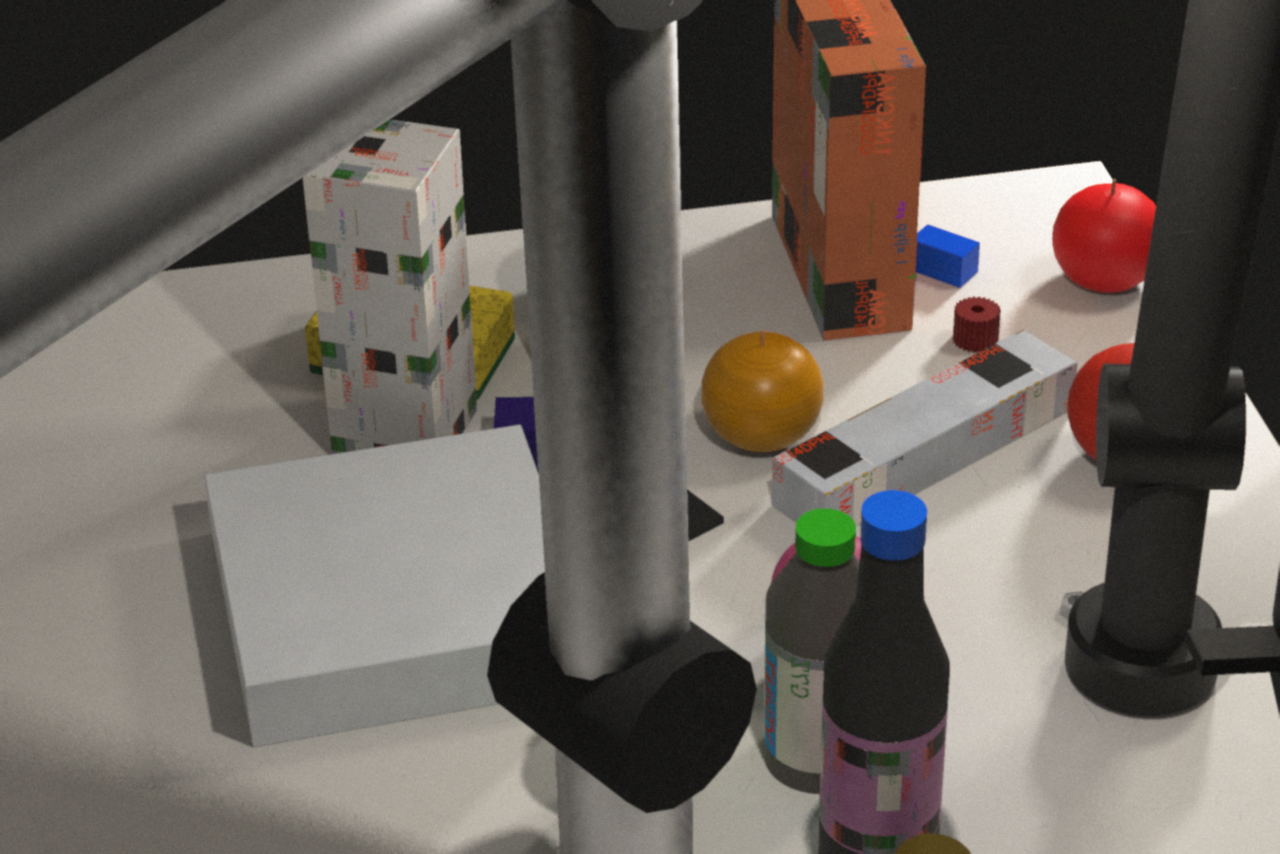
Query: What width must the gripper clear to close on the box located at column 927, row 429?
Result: 0.06m
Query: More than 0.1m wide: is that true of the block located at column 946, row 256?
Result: nope
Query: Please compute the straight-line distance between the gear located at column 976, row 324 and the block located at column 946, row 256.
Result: 0.08m
